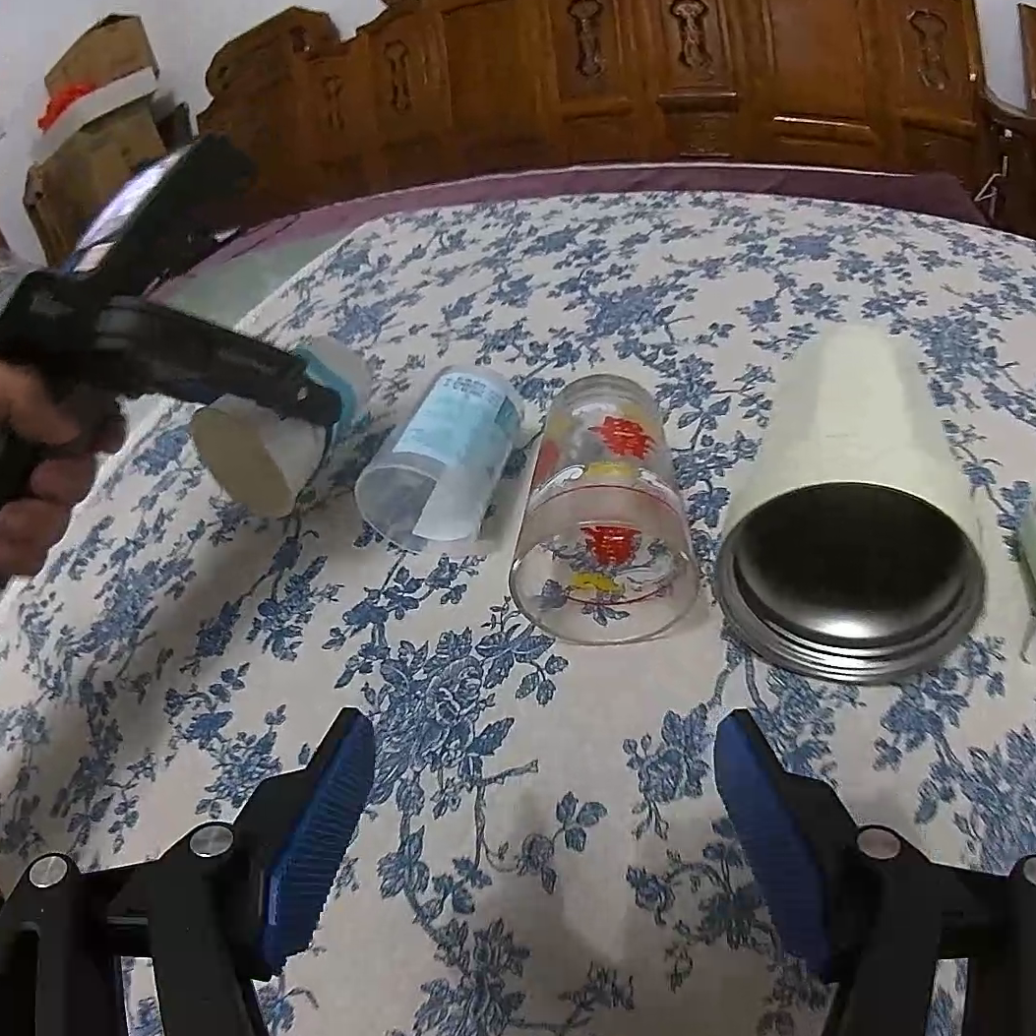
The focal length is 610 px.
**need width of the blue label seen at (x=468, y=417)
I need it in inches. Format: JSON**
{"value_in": 1.8}

